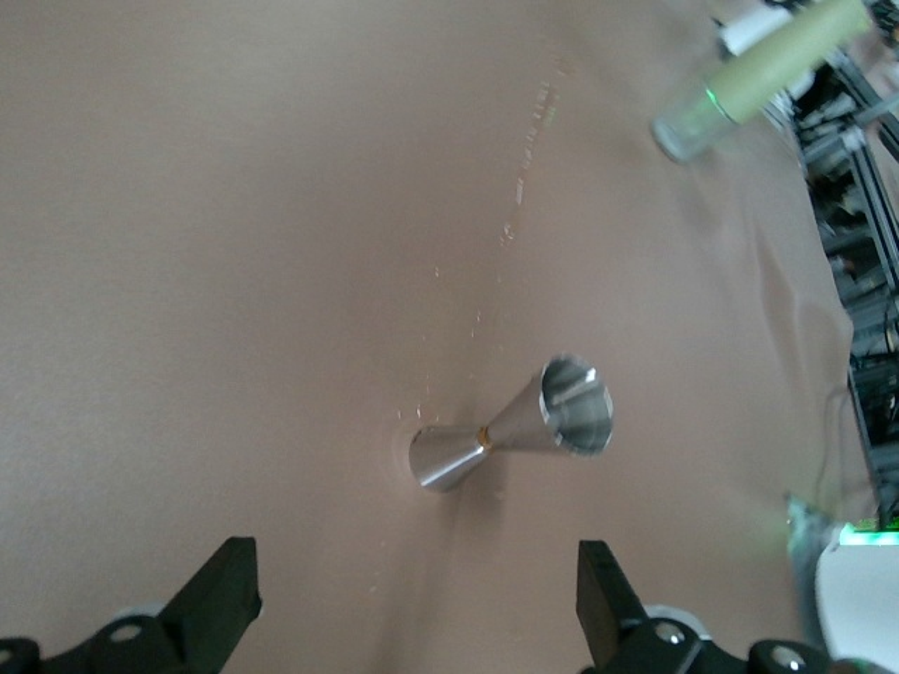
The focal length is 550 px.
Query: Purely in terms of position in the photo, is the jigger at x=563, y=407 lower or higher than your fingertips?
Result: higher
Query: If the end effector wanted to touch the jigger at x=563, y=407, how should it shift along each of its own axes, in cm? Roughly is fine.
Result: right 7 cm, up 2 cm and forward 11 cm
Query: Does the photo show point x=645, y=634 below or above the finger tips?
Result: below
